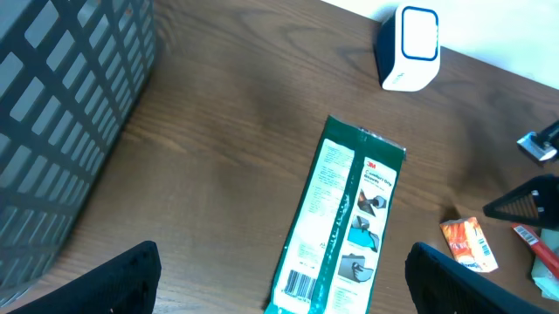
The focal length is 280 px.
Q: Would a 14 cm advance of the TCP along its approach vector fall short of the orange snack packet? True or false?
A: True.
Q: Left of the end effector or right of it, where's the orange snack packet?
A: Right.
